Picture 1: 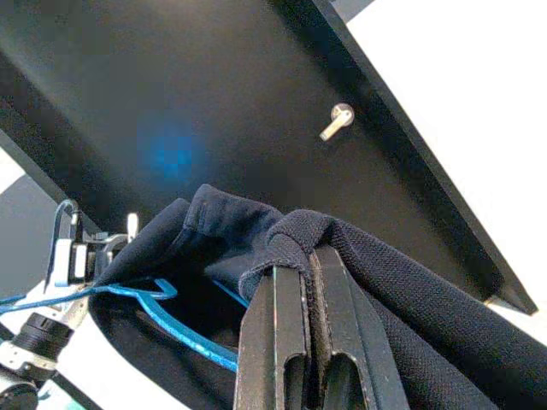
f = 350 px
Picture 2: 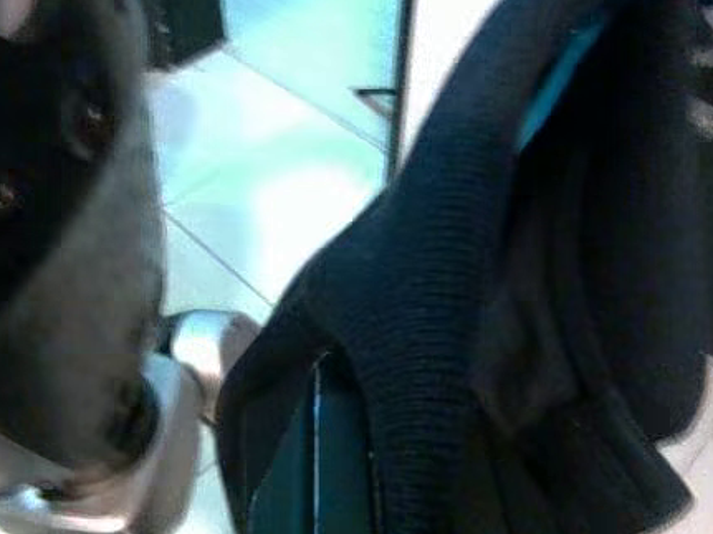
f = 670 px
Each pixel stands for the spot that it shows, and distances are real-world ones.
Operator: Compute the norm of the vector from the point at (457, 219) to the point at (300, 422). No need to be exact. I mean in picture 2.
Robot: 3 centimeters
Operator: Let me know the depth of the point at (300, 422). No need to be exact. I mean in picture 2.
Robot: 8 centimeters
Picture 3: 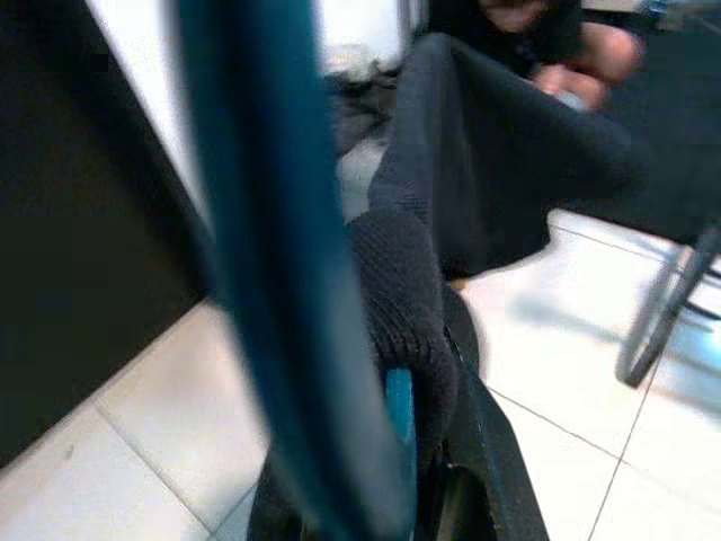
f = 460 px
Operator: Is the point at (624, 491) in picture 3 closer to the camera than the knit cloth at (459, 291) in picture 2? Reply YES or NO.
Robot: NO
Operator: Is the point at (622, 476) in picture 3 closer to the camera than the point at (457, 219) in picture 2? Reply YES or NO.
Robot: NO
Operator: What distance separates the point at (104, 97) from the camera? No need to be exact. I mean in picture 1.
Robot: 92 centimeters
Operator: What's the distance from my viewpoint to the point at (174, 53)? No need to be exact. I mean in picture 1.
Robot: 91 centimeters
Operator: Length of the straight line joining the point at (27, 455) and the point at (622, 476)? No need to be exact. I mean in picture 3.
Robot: 118 centimeters
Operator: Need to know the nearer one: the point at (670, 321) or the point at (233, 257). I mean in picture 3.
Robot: the point at (233, 257)
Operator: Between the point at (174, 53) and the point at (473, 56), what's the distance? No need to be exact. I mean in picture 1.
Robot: 79 centimeters
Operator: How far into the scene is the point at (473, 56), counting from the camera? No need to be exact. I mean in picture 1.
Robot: 90 centimeters
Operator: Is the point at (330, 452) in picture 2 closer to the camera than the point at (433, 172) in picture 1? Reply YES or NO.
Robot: YES
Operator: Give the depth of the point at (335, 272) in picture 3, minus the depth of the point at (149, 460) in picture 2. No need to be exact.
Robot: -30 centimeters
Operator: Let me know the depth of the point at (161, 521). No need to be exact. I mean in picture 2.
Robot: 37 centimeters
